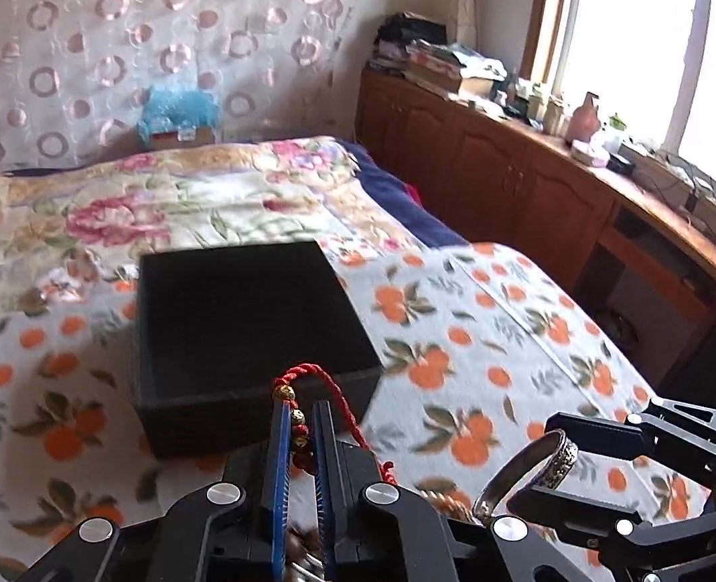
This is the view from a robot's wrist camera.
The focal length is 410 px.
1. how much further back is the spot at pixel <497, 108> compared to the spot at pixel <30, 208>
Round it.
Approximately 0.7 meters.
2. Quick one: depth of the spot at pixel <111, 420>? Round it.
That's 0.2 meters.
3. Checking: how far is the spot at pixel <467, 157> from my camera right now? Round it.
The spot at pixel <467, 157> sits about 1.6 meters away.
